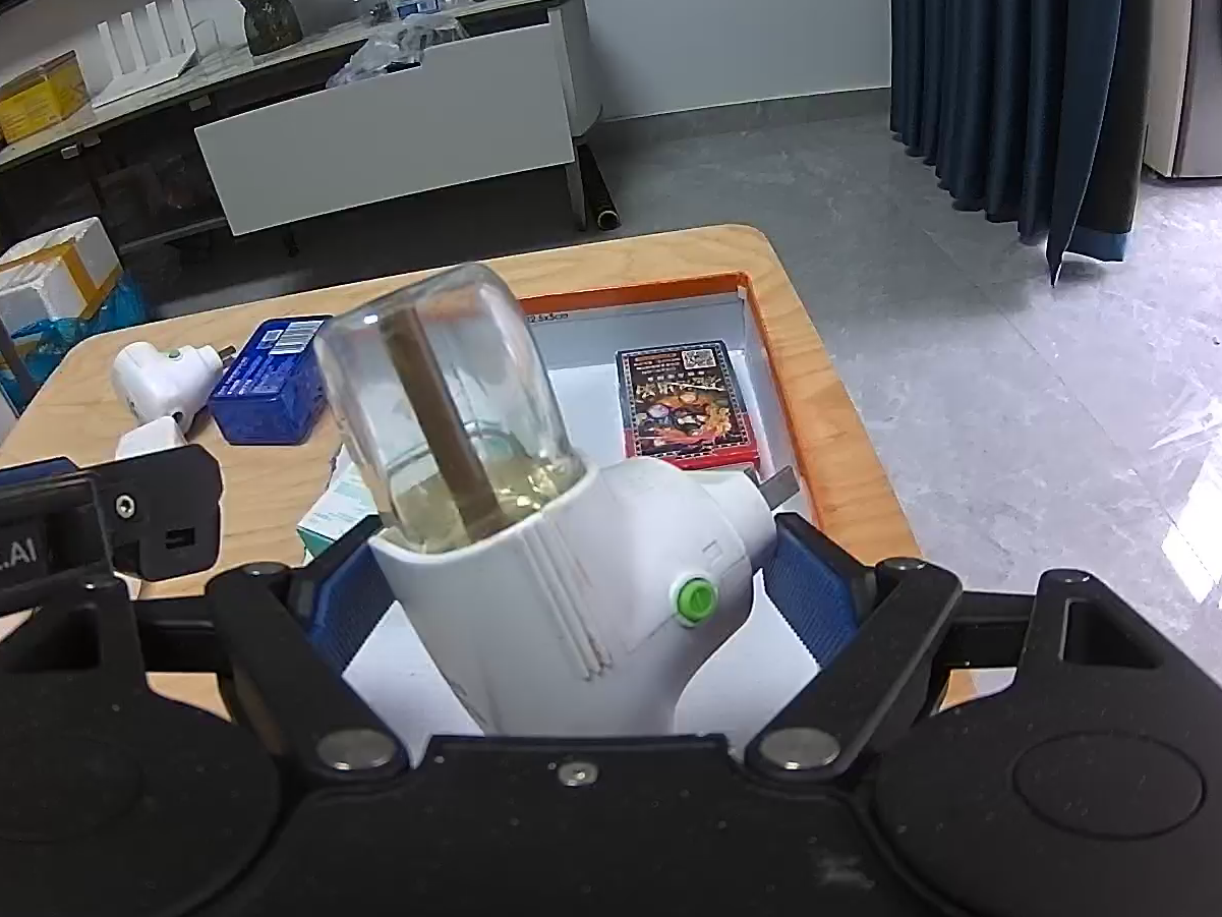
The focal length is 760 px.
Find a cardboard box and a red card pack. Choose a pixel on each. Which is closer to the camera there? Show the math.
Cardboard box: pixel (44, 95), depth ≈ 122.2 cm
Red card pack: pixel (677, 394), depth ≈ 35.8 cm
Depths: 35.8 < 122.2
Closer to the camera: red card pack
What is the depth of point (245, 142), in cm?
109.9
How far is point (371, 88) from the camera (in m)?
1.080
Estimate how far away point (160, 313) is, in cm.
139.2
